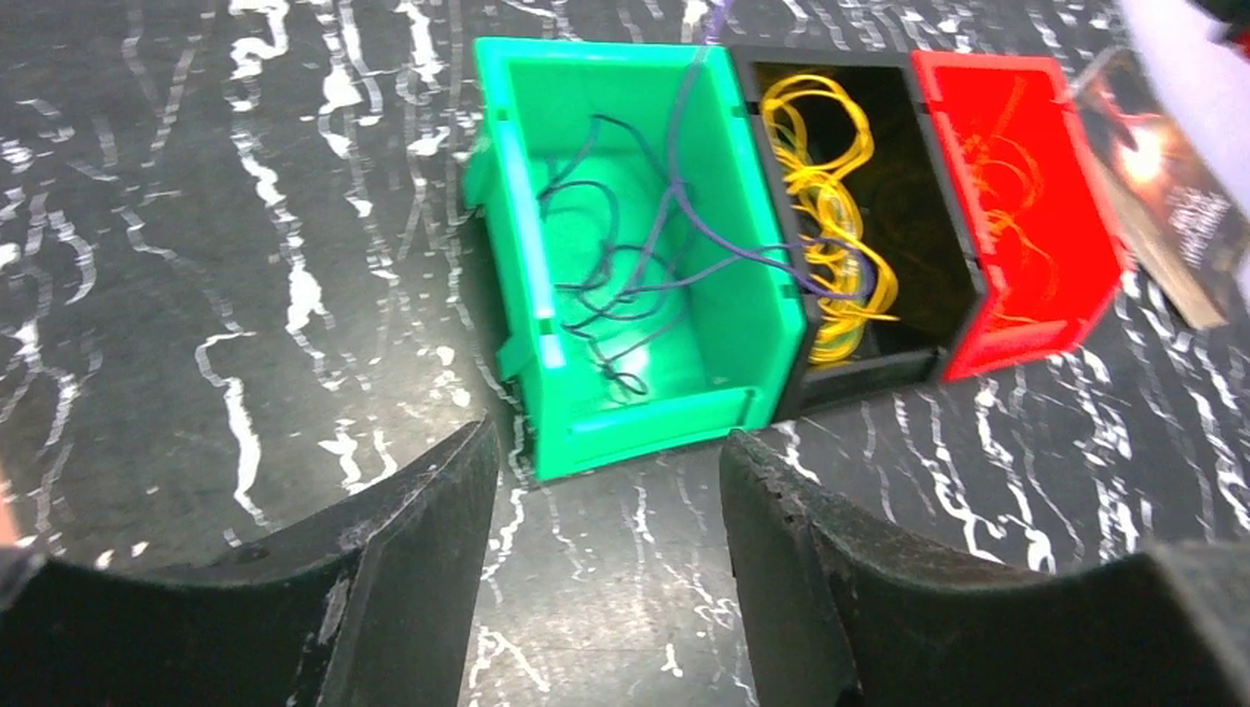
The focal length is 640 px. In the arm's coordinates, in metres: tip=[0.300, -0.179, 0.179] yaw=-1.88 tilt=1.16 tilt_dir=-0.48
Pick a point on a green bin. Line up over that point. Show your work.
Green bin: at (634, 414)
Where the gripper would land: (487, 479)
Error right in the picture: about 0.056 m
Error up in the picture: about 0.026 m
Picture right, in the arm's axes = (cos(yaw), sin(yaw)) = (cos(-1.88), sin(-1.88)) = (-0.304, -0.953)
Picture up, in the arm's axes = (-sin(yaw), cos(yaw)) = (0.953, -0.304)
Move = error right * picture right + error up * picture up = 0.056 * (-0.304, -0.953) + 0.026 * (0.953, -0.304) = (0.008, -0.061) m
Goal = tip + move = (0.300, -0.179) + (0.008, -0.061) = (0.308, -0.240) m
Length of the move = sqrt(0.008^2 + (-0.061)^2) = 0.062 m
Lined up already (within 0.02 m)? 0.062 >= 0.02, so no
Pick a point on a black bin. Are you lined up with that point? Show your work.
Black bin: at (920, 206)
Where the gripper would land: (487, 479)
Error right in the picture: about 0.220 m
Error up in the picture: about 0.149 m
Picture right, in the arm's axes = (cos(yaw), sin(yaw)) = (cos(-1.88), sin(-1.88)) = (-0.304, -0.953)
Picture up, in the arm's axes = (-sin(yaw), cos(yaw)) = (0.953, -0.304)
Move = error right * picture right + error up * picture up = 0.220 * (-0.304, -0.953) + 0.149 * (0.953, -0.304) = (0.075, -0.255) m
Goal = tip + move = (0.300, -0.179) + (0.075, -0.255) = (0.375, -0.434) m
Length of the move = sqrt(0.075^2 + (-0.255)^2) = 0.266 m
Lined up (within 0.02 m)? 0.266 >= 0.02, so no
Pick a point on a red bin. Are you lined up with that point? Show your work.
Red bin: at (1062, 193)
Where the gripper would land: (487, 479)
Error right in the picture: about 0.335 m
Error up in the picture: about 0.177 m
Picture right, in the arm's axes = (cos(yaw), sin(yaw)) = (cos(-1.88), sin(-1.88)) = (-0.304, -0.953)
Picture up, in the arm's axes = (-sin(yaw), cos(yaw)) = (0.953, -0.304)
Move = error right * picture right + error up * picture up = 0.335 * (-0.304, -0.953) + 0.177 * (0.953, -0.304) = (0.067, -0.373) m
Goal = tip + move = (0.300, -0.179) + (0.067, -0.373) = (0.367, -0.552) m
Length of the move = sqrt(0.067^2 + (-0.373)^2) = 0.379 m
Lined up (within 0.02 m)? 0.379 >= 0.02, so no
